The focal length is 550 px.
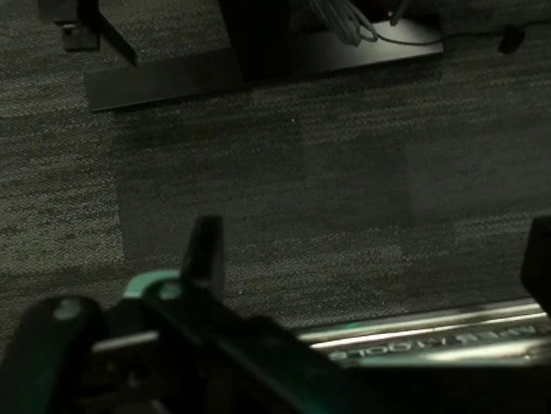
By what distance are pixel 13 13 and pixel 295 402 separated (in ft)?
4.168

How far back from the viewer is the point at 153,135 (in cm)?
112.6

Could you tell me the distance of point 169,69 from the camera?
109.0cm

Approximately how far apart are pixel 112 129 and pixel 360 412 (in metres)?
1.126

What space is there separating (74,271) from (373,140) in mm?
655

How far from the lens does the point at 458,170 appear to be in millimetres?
1104

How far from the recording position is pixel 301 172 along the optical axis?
111.3cm

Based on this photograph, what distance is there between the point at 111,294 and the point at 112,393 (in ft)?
3.418

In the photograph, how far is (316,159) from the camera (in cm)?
111.4

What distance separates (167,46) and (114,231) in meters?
0.388

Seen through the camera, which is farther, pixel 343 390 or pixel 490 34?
pixel 490 34

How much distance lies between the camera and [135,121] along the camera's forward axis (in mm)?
1129

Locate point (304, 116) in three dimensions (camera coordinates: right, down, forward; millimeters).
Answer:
(59, -182, 1121)

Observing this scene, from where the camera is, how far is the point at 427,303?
108.7cm

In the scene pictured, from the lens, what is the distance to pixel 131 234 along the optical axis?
1.113 meters

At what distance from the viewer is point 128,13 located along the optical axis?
1.134 metres

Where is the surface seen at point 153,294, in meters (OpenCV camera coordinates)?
(-0.024, 0.017, 0.111)

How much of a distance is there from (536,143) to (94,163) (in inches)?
34.86

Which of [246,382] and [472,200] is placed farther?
[472,200]

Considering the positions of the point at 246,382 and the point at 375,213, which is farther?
the point at 375,213

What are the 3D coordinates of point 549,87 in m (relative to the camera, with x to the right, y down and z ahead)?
(0.546, -0.238, 1.109)
